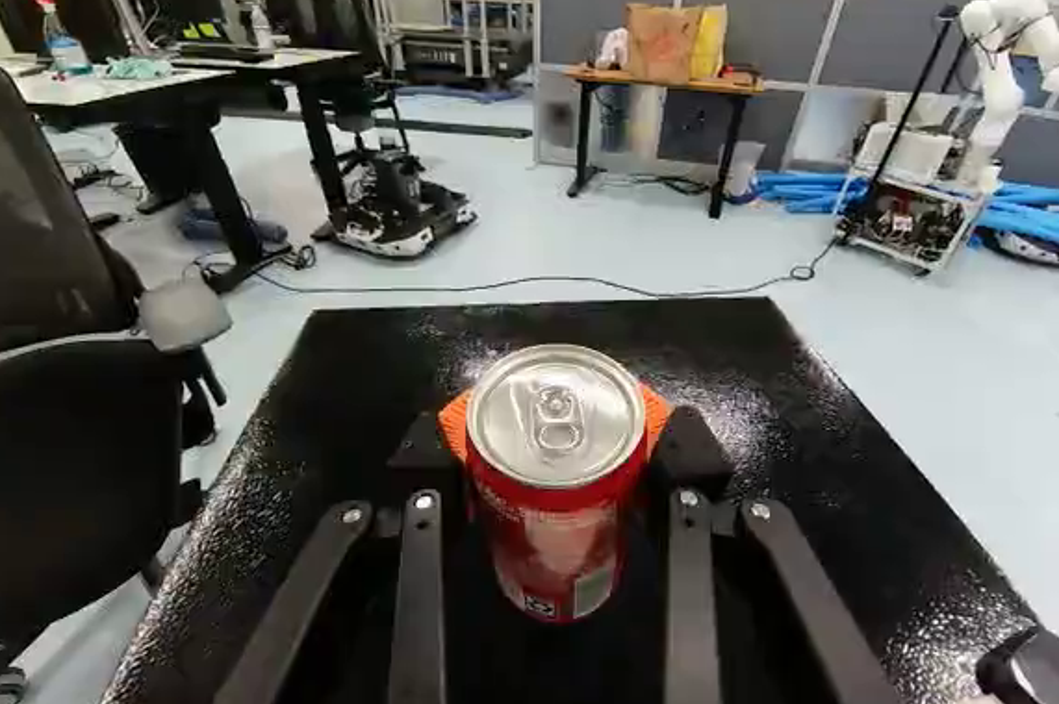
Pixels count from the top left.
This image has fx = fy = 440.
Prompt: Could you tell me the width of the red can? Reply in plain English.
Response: About 47 mm.

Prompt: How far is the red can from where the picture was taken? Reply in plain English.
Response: I'd estimate 134 mm.

